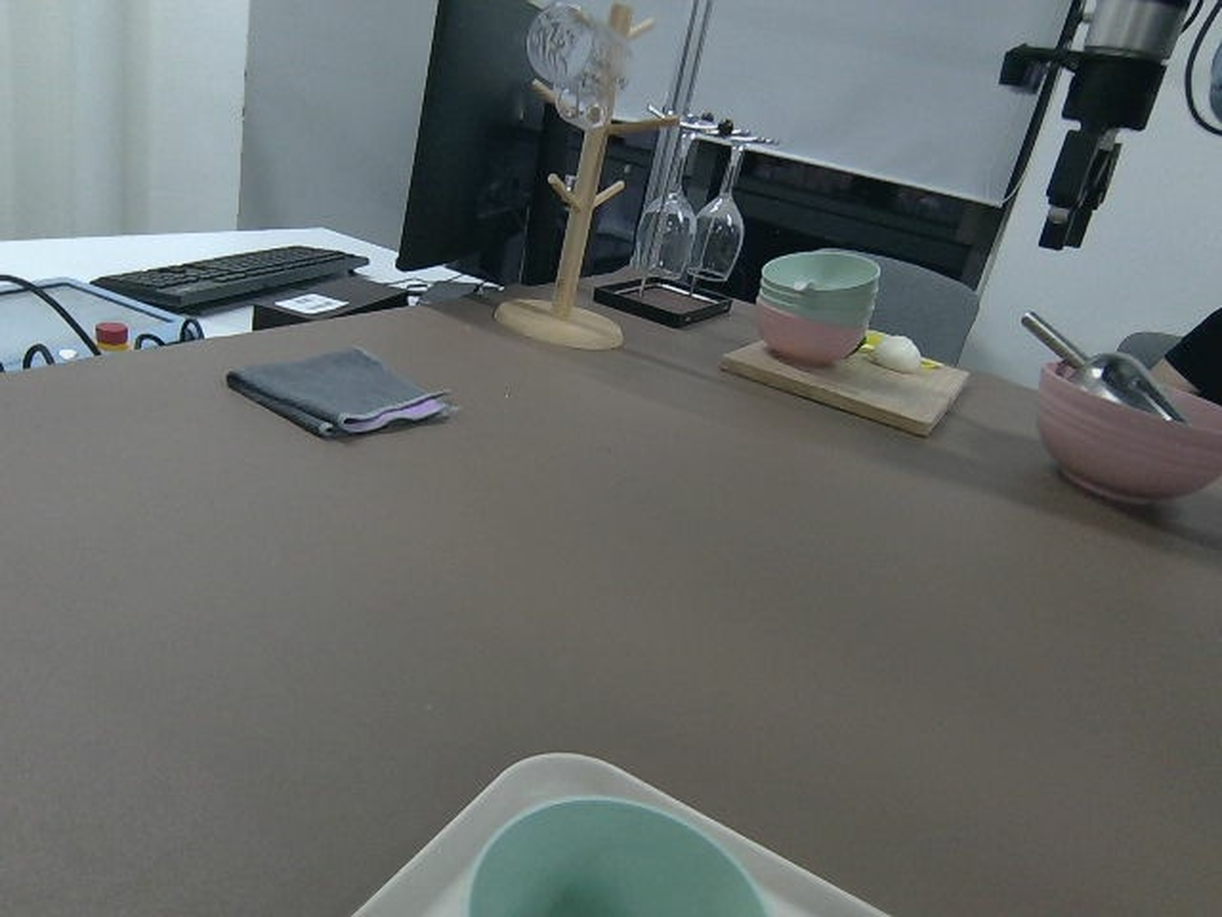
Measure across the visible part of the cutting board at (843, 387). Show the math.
Real size ≈ 26.2 cm
Opposite edges: (724, 370), (951, 403)
Size in the image = √((951 − 724)² + (403 − 370)²) = 229 px
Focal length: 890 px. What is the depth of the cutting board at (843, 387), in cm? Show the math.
Distance = focal length × real size / size in the image = 890 × 26.2 / 229 = 101.8 cm
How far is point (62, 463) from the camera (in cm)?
51.2
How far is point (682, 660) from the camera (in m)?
0.457
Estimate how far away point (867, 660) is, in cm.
49.3
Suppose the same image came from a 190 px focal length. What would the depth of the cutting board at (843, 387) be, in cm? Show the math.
Distance = focal length × real size / size in the image = 190 × 26.2 / 229 = 21.7 cm
